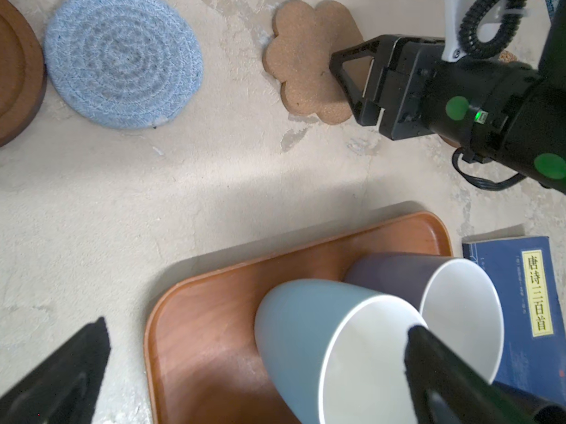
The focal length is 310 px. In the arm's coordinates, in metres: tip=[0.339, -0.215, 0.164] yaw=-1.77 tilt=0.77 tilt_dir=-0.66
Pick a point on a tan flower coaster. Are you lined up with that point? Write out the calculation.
Tan flower coaster: pixel (310, 51)
Going straight down, the gripper lands at: (176, 284)
Offset right in the image ≈ 0.117 m
Offset up in the image ≈ 0.191 m
Image right, in the arm's axes = (cos(yaw), sin(yaw)) = (cos(-1.77), sin(-1.77)) = (-0.198, -0.980)
Image up, in the arm's axes = (-sin(yaw), cos(yaw)) = (0.980, -0.198)
Move = offset right · image right + offset up · image up = 0.117 · (-0.198, -0.980) + 0.191 · (0.980, -0.198) = (0.164, -0.152) m
Target = tip + move = (0.339, -0.215) + (0.164, -0.152) = (0.503, -0.367) m
Distance to move = √(0.164² + (-0.152)²) = 0.224 m
Lined up (within 0.02 m)? 0.224 ≥ 0.02, so no
